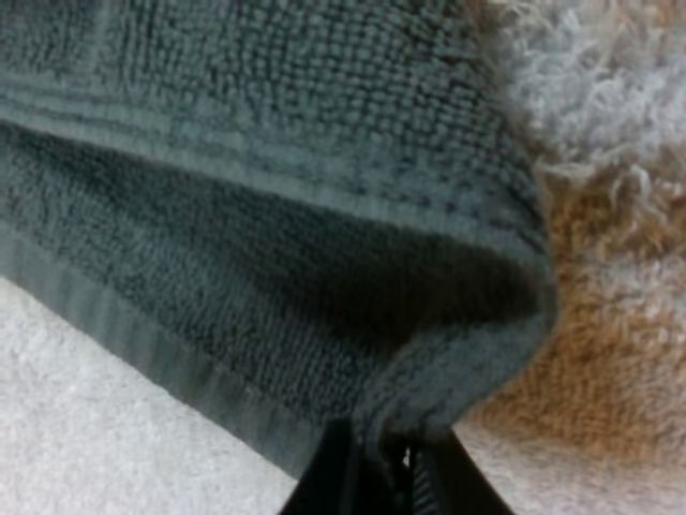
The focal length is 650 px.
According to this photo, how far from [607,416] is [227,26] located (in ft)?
0.356

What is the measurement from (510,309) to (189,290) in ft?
0.260

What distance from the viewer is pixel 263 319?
0.154 metres

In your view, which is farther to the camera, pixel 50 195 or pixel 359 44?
pixel 50 195

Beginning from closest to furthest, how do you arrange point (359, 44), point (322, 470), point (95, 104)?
1. point (322, 470)
2. point (359, 44)
3. point (95, 104)

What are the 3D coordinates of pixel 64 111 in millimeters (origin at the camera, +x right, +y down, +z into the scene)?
(-61, -33, 139)

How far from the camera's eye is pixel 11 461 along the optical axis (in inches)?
8.05

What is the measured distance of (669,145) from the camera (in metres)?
0.114

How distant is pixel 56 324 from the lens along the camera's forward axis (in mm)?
176

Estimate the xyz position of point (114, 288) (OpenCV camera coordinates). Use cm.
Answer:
(-6.0, 0.5, 16.6)

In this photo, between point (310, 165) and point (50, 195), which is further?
point (50, 195)

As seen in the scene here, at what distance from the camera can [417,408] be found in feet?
0.321

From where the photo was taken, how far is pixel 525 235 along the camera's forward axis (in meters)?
0.111

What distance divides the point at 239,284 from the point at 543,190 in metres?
0.072

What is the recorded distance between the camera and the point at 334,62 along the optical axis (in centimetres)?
11.3

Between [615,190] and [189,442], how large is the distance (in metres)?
0.125

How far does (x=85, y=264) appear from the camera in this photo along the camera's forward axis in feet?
0.549

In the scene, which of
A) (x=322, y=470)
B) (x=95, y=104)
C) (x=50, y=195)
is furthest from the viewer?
(x=50, y=195)

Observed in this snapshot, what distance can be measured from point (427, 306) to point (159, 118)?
0.210 ft

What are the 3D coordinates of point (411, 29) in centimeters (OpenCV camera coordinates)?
(1.0, -4.1, 11.2)

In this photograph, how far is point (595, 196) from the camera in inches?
4.77

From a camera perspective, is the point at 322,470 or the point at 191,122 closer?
the point at 322,470

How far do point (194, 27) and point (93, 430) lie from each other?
0.398 ft
